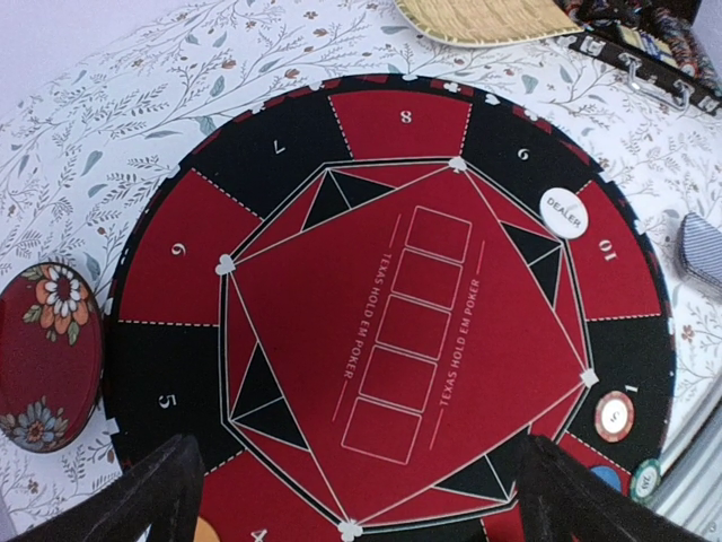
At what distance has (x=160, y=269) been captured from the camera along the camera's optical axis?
27.3 cm

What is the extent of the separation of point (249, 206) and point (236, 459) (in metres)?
0.188

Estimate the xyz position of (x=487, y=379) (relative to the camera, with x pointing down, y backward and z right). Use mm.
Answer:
(79, -249, 90)

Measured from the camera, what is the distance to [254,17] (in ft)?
1.247

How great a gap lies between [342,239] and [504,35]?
0.301 meters

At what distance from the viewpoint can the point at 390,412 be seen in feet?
0.793

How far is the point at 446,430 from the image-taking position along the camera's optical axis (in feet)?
0.779

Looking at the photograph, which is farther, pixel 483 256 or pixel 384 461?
pixel 483 256

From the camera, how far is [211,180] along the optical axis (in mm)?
299

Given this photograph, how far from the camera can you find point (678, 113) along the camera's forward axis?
1.165 ft

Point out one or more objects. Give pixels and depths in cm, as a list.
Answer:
- mat [395, 316]: 26.4 cm
- white dealer button [562, 211]: 29.4 cm
- small red patterned dish [45, 356]: 24.1 cm

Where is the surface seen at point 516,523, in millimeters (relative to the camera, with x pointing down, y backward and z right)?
(181, -213, 111)

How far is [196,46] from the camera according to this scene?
0.363 metres

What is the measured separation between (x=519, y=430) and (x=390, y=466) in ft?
0.306

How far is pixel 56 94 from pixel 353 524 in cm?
55.6

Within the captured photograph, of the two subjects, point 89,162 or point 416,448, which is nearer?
point 416,448

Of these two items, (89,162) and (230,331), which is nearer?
(230,331)

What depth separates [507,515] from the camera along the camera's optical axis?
216 mm
